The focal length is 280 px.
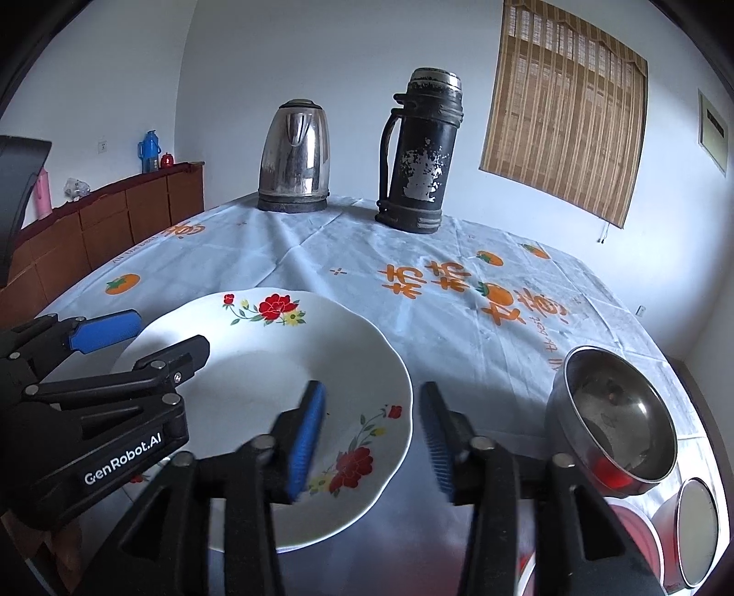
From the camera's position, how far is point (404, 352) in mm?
237

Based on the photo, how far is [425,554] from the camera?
105mm

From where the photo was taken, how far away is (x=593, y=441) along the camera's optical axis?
104 mm

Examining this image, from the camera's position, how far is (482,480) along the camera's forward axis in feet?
0.20

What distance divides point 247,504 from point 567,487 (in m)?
0.08

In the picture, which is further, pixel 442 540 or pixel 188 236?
pixel 188 236

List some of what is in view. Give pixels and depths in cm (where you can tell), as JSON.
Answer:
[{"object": "steel kettle", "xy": [294, 160], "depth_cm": 49.3}, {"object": "white plate", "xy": [257, 366], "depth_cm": 17.7}, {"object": "worn black thermos", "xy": [418, 156], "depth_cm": 43.9}, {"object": "steel bowl", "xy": [615, 412]}]

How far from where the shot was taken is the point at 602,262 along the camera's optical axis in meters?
1.50

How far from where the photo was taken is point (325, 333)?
19.2 cm

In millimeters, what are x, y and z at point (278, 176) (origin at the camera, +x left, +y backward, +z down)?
(188, -510, -287)

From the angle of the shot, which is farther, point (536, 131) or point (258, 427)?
point (536, 131)

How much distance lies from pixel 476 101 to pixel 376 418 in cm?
187.0

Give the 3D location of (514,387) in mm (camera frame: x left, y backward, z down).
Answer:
(-125, -216, 62)

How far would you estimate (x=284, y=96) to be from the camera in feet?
4.73

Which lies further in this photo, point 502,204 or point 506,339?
point 502,204

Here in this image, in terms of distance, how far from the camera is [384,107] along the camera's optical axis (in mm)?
1389

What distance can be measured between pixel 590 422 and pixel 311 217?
532 millimetres

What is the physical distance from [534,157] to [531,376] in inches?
70.20
